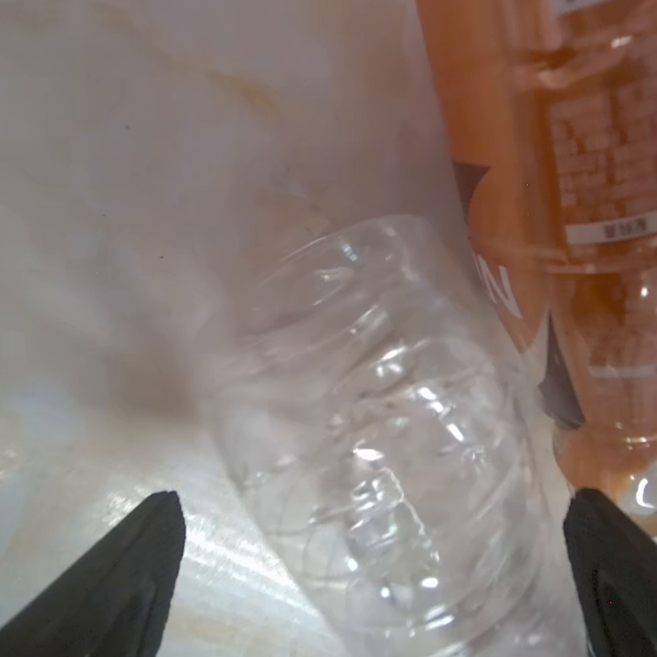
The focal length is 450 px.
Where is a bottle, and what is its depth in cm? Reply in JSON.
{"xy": [374, 394], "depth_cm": 12.8}
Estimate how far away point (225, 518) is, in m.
0.122
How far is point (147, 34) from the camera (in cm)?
10.1
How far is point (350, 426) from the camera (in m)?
0.127
